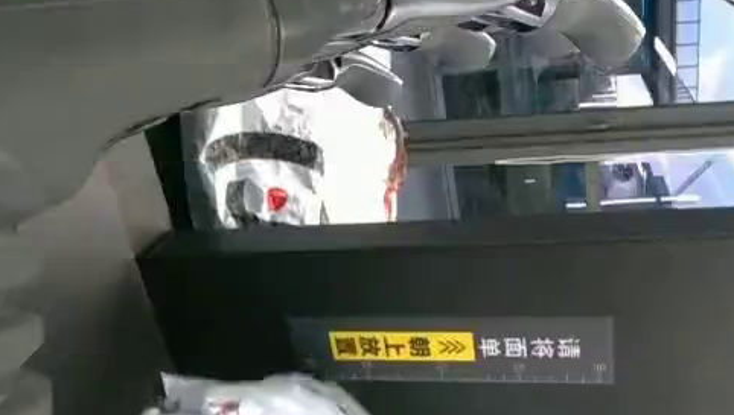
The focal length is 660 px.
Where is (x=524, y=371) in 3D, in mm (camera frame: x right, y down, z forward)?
(90, 94, 360)

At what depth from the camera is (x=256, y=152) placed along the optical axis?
473mm

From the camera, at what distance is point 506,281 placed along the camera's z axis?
0.34 metres

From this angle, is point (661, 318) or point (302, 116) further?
point (302, 116)

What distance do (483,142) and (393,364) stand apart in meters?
1.62

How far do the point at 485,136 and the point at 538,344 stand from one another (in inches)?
64.48

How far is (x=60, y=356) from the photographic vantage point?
0.35 m

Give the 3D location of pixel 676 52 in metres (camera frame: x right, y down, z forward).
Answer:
(0.864, -0.438, 1.702)

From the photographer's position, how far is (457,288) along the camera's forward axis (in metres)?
0.35

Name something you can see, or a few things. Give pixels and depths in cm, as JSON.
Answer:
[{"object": "black scanner column", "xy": [619, 332], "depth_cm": 33.5}]

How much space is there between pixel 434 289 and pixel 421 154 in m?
1.68

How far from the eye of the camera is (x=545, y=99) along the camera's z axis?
1.89m

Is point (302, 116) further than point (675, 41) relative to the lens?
No

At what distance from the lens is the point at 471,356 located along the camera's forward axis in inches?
14.42

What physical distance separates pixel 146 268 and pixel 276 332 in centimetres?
8.5

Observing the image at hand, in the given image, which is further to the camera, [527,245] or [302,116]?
[302,116]

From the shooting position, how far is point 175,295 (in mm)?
411

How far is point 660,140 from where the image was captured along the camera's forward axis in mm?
1705
